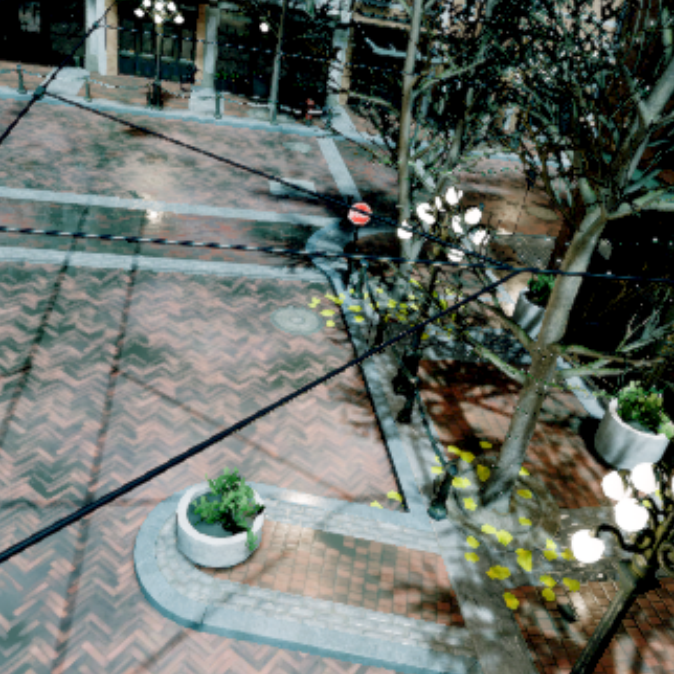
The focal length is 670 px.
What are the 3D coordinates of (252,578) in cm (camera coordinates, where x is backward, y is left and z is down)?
(-801, 98, 285)

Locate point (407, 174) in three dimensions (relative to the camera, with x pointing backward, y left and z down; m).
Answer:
(-12.74, -1.37, -3.12)

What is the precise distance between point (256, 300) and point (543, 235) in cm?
966

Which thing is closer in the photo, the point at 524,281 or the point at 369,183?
the point at 524,281

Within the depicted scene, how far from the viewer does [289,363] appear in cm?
1205

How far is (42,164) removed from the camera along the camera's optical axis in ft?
58.9

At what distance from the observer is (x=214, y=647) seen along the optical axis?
7.35 m

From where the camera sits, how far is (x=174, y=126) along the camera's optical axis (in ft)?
74.2

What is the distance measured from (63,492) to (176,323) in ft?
14.5

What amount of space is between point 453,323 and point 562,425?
4.43 metres

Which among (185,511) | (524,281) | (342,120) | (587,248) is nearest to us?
(587,248)

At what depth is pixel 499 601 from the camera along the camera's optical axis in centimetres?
821

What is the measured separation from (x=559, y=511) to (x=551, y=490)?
45 centimetres

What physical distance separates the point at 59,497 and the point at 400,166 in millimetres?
8112

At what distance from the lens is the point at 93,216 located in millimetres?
15777

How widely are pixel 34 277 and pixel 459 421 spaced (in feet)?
27.9

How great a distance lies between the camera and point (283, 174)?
802 inches

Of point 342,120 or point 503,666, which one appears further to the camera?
point 342,120

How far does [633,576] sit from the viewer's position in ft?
17.7

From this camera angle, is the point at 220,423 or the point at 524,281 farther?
the point at 524,281

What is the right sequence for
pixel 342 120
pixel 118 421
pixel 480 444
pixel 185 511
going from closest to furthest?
pixel 185 511 → pixel 118 421 → pixel 480 444 → pixel 342 120

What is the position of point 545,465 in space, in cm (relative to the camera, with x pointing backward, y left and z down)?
(-1055, -333, 204)

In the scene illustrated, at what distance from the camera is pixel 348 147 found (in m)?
23.9
